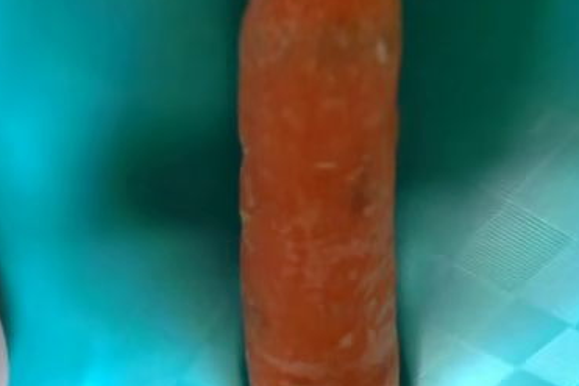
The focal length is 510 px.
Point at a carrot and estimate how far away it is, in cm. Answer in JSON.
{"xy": [320, 44], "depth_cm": 5.0}
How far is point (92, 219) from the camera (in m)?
0.077
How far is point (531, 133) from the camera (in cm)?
6.3
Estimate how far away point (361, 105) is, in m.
0.053
